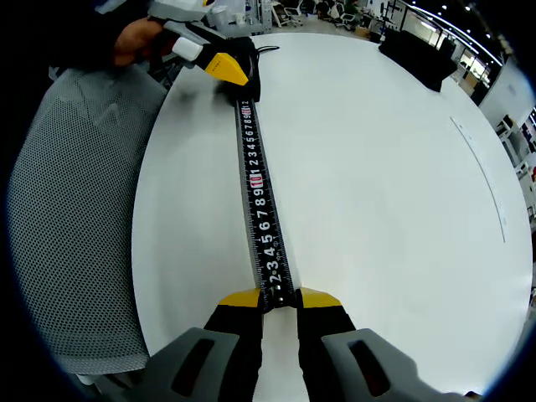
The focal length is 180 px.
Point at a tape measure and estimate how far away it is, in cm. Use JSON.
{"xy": [266, 246], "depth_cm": 12.2}
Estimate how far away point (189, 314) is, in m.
0.12
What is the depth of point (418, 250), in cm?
12.8
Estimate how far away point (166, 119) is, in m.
0.21
